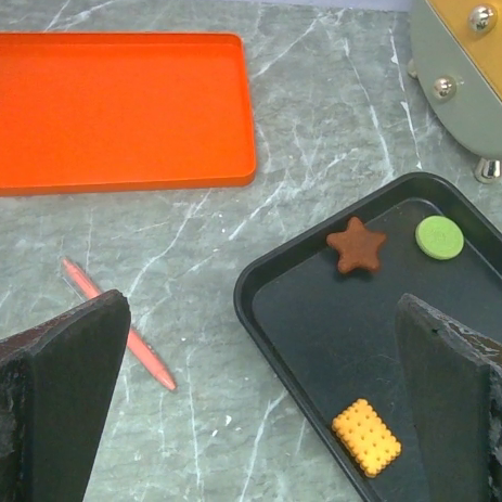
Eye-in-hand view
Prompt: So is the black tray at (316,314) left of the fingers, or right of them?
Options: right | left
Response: right

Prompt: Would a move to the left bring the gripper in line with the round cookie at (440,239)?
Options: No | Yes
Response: No

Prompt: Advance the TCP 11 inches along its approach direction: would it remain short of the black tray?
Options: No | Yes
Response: No

